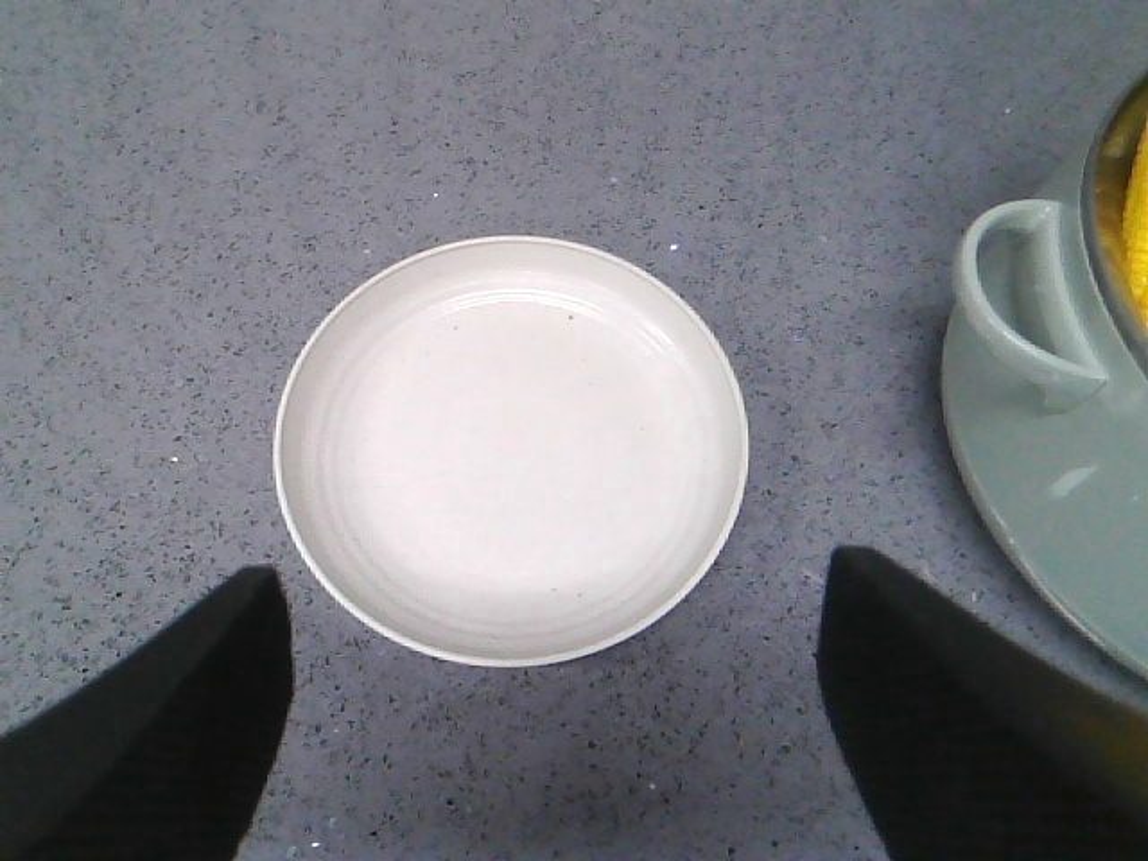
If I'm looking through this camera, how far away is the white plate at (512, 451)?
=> 38.3 cm
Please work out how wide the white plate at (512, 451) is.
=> 19.0 cm
